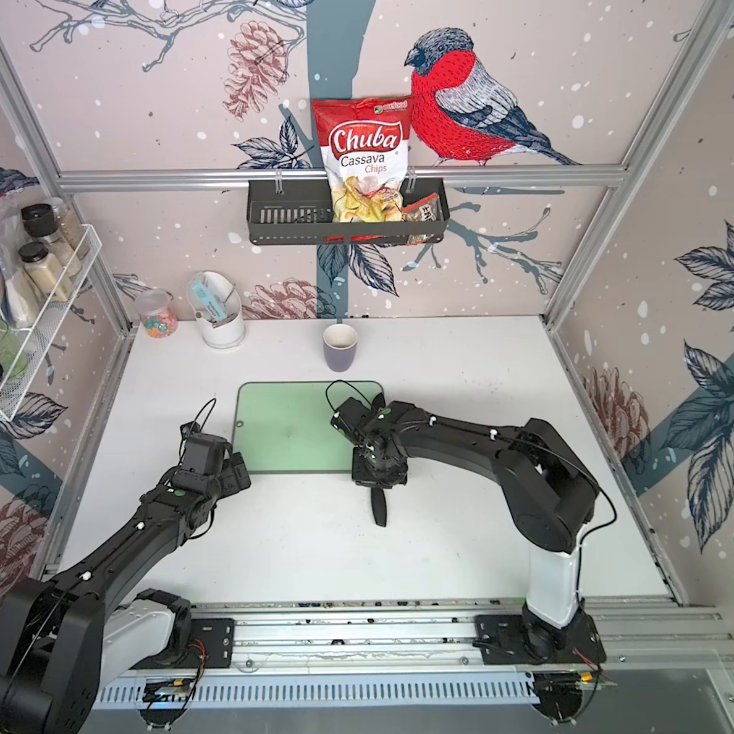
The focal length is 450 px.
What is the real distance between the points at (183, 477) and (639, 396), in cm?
93.0
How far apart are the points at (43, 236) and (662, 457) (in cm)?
125.1
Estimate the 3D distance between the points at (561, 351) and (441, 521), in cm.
63.7
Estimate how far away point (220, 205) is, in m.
1.028
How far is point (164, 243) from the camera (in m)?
1.097
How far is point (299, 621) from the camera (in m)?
0.773
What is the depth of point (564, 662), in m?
0.719
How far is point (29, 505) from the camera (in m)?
0.875
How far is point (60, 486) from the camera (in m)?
0.978
